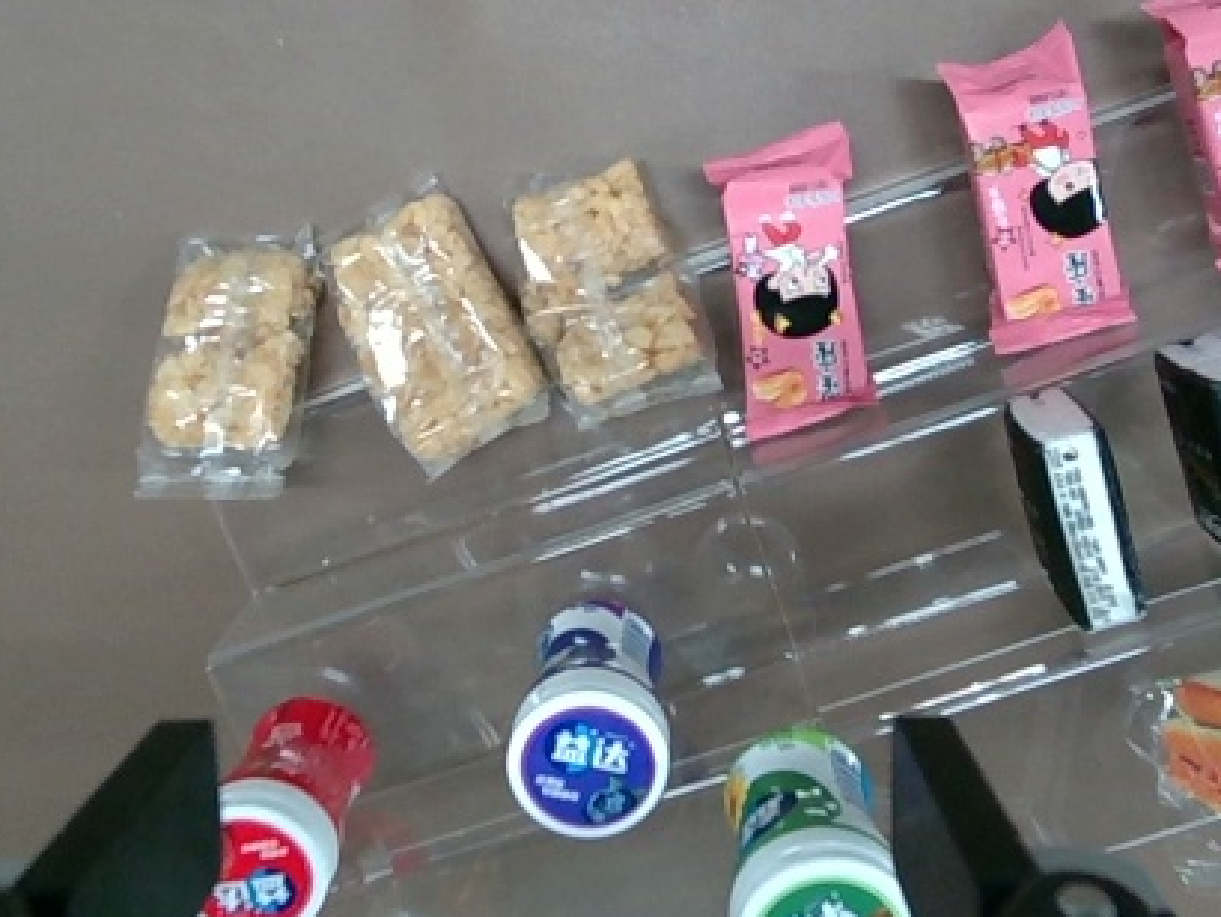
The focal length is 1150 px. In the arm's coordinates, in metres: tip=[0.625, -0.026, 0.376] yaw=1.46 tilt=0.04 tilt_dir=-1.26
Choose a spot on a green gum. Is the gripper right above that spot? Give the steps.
Green gum: pixel (820, 909)
Where the gripper would land: (648, 350)
Gap right in the picture ~ 0.052 m
Gap up in the picture ~ -0.133 m
Picture right, in the arm's axes = (cos(yaw), sin(yaw)) = (cos(1.46), sin(1.46)) = (0.111, 0.994)
Picture up, in the arm's axes = (-sin(yaw), cos(yaw)) = (-0.994, 0.111)
Move = gap right * picture right + gap up * picture up = 0.052 * (0.111, 0.994) + (-0.133) * (-0.994, 0.111) = (0.138, 0.037) m
Target = tip + move = (0.625, -0.026) + (0.138, 0.037) = (0.763, 0.011) m
Length of the move = sqrt(0.138**2 + 0.037**2) = 0.143 m
Lined up (within 0.02 m)? 0.143 >= 0.02, so no
